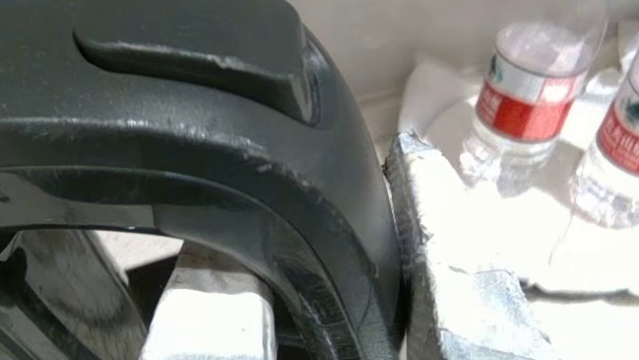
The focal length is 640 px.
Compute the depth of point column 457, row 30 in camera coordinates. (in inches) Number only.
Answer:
21.2
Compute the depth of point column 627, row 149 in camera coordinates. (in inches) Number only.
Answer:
17.3
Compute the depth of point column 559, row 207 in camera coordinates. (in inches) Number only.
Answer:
19.9
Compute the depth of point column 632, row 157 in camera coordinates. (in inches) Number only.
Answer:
17.2
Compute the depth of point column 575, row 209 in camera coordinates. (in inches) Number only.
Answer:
19.6
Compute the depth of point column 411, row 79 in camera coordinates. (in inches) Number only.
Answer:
21.6
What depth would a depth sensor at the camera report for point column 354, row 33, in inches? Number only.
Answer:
19.3
